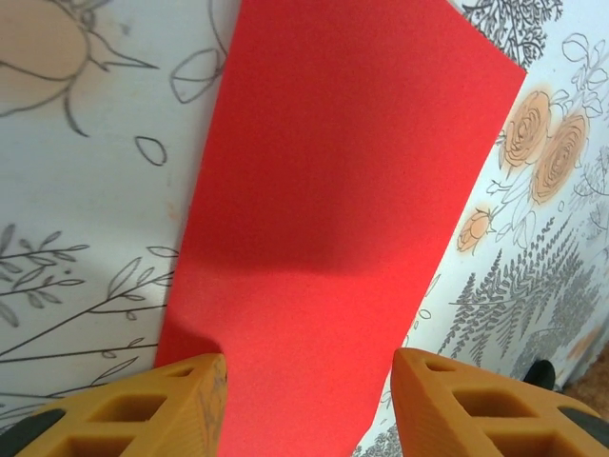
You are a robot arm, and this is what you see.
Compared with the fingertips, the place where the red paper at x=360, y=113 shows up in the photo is higher.
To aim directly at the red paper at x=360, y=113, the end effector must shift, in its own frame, up.
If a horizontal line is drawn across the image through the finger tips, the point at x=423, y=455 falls below it.
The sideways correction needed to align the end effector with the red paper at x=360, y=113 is 0.011 meters right.
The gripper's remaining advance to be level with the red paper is 0.017 meters.
